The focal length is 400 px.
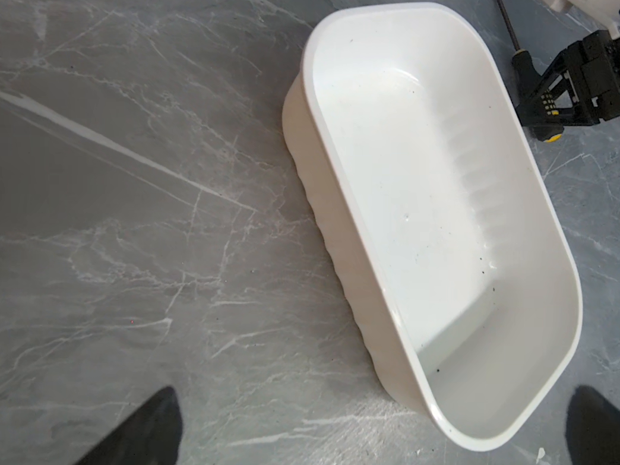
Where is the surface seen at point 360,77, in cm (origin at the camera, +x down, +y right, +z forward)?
(-10.9, 3.8, 28.7)

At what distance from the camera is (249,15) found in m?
0.262

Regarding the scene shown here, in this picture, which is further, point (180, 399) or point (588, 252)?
point (588, 252)

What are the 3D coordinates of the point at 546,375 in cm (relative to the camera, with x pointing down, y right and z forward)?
(8.5, 15.1, 24.2)

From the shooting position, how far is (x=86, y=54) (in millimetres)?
222

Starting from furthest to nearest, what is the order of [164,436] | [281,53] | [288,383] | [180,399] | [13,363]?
[281,53], [288,383], [180,399], [13,363], [164,436]

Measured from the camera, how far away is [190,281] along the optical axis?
22.8 centimetres

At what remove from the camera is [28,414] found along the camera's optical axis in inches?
7.78

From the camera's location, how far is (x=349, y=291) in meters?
0.247

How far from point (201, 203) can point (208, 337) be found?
0.218 feet

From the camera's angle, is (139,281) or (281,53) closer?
(139,281)

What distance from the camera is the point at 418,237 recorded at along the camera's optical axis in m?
0.290

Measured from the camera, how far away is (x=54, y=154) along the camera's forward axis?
21.1 centimetres

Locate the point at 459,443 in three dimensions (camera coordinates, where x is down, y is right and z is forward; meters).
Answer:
(0.099, 0.077, 0.204)

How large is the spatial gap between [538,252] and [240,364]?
0.756 ft

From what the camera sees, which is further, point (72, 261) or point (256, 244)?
point (256, 244)

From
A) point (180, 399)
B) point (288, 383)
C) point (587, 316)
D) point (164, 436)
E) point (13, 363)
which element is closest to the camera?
point (164, 436)

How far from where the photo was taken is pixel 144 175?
22.5 centimetres

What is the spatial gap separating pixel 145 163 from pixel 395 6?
16.6 centimetres

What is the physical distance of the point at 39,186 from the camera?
0.208m

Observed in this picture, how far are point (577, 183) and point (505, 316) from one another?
0.655 ft

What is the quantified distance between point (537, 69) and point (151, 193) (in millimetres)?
406

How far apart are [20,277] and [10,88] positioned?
8.2 cm
